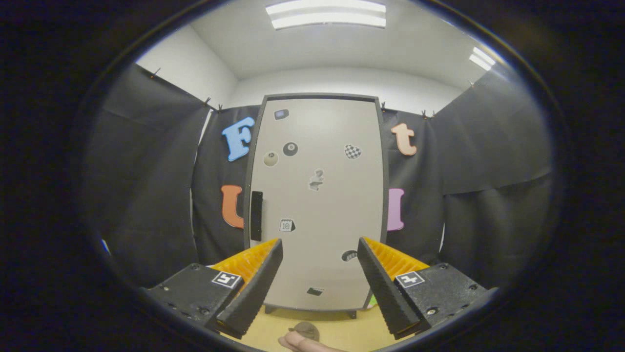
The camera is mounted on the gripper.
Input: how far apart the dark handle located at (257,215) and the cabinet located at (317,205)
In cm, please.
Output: Roughly 15.6 centimeters in a straight line.
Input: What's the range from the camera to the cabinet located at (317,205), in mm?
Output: About 394 millimeters from the camera.
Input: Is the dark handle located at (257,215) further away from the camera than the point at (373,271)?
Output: Yep
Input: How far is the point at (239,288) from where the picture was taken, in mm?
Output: That's 60 millimeters.
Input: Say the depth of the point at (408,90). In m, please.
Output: Roughly 1.188 meters from the viewpoint.
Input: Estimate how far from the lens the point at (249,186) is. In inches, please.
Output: About 15.9 inches.
